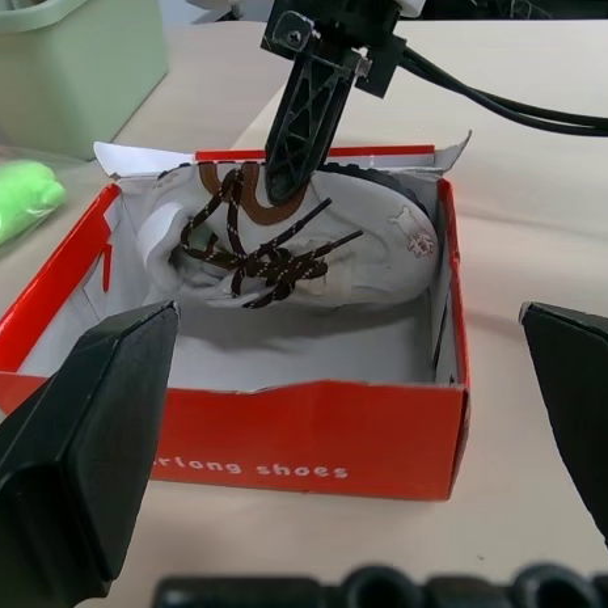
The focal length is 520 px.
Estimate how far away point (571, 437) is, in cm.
8.4
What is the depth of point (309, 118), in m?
0.23
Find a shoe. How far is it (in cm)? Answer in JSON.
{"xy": [349, 241], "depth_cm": 25.6}
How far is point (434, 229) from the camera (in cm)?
25.2
